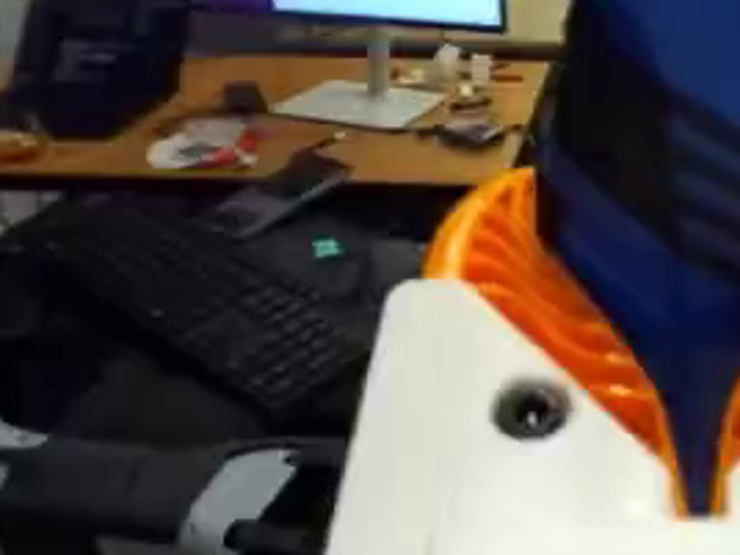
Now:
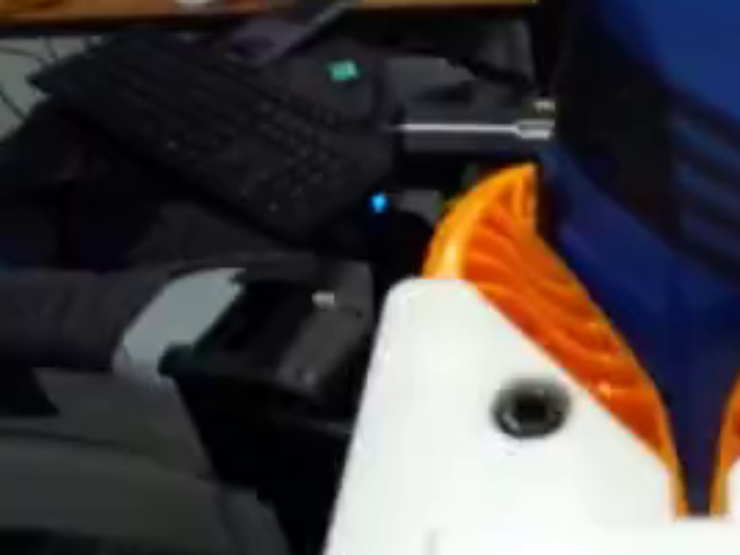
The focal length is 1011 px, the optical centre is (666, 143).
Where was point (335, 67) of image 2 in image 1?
[319, 244]
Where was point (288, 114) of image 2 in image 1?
[274, 289]
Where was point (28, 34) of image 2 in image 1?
out of view
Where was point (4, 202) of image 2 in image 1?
out of view
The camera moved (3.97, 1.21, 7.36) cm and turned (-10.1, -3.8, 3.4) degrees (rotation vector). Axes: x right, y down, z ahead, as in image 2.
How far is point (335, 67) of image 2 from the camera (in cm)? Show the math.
Same point in image 1: (319, 244)
Lens distortion: small
With the camera's turn undone = (319, 244) rotated by (10.1, 3.8, -3.4) degrees = (395, 83)
Disparity in x = 395 − 335 = 60 px
Pixels from centre = 395 − 666 = -271 px
Depth = (focal length × move right − pixels from centre × move ahead) ÷ disparity = (1011 × 3.97 − (-271) × 7.36) ÷ 60 = (4013.67 − (-1994.56)) ÷ 60 = 6008.23 ÷ 60 = 100.1 cm
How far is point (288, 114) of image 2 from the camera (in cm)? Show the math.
Same point in image 1: (274, 289)
Lens distortion: small
With the camera's turn undone = (274, 289) rotated by (10.1, 3.8, -3.4) degrees = (357, 129)
Disparity in x = 357 − 288 = 69 px
Pixels from centre = 357 − 666 = -309 px
Depth = (focal length × move right − pixels from centre × move ahead) ÷ disparity = (1011 × 3.97 − (-309) × 7.36) ÷ 69 = (4013.67 − (-2274.24)) ÷ 69 = 6287.91 ÷ 69 = 91.1 cm
